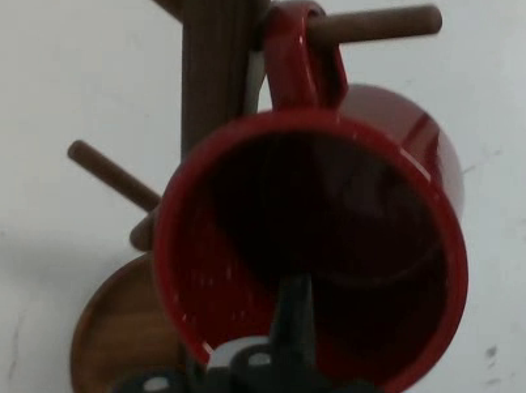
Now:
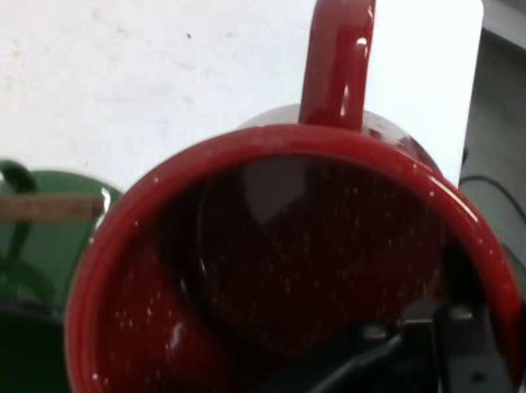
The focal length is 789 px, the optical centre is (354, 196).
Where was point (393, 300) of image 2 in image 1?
out of view
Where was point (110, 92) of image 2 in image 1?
hidden
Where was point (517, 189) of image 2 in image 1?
out of view
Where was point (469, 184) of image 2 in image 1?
out of view
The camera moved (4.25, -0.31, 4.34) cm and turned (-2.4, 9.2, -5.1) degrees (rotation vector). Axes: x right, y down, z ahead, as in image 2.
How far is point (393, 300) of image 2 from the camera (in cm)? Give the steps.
Match in image 1: out of view, so can't triangulate
Estimated depth ≈ 21.9 cm
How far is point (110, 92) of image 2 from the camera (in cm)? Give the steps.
Match in image 1: hidden, so can't triangulate
Estimated depth ≈ 51.7 cm
